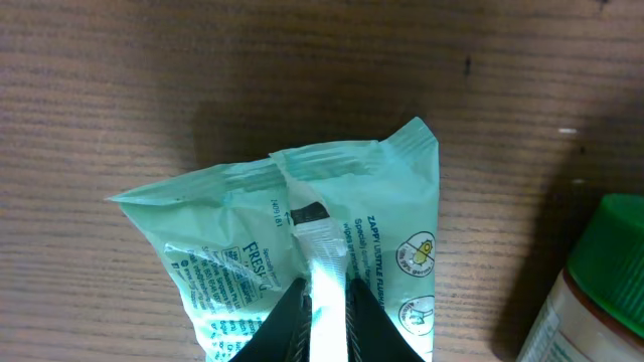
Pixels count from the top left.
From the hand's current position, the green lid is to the right.
